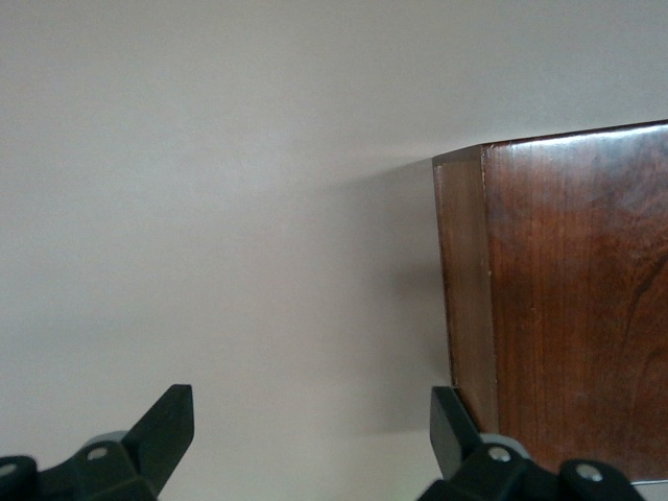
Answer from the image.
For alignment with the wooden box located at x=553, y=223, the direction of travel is right.
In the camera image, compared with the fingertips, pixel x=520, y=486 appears lower.
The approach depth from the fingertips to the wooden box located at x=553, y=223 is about 20 centimeters.
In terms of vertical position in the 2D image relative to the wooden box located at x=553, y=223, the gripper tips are further down.
